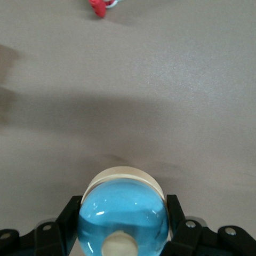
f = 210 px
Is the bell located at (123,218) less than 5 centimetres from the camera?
No
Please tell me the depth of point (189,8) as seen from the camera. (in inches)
It's about 6.5 inches away.
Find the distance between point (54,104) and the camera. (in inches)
About 7.2 inches.
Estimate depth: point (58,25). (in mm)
It's roughly 172 millimetres from the lens.
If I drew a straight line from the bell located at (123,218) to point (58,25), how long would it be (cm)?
Roughly 15.6 centimetres.
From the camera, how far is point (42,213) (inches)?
Roughly 7.9 inches.
